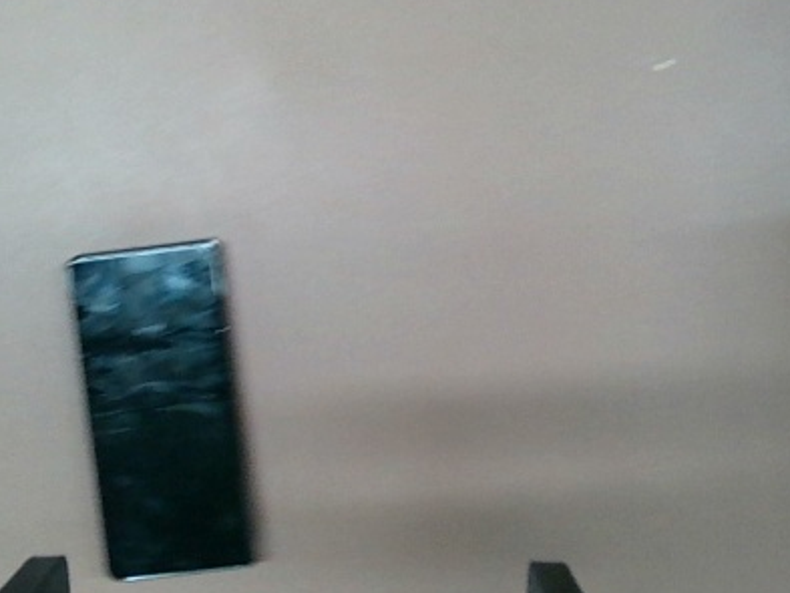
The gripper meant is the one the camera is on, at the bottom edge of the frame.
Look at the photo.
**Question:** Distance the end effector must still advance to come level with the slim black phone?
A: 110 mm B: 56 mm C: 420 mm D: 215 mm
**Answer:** D

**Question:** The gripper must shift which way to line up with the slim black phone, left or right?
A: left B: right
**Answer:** A

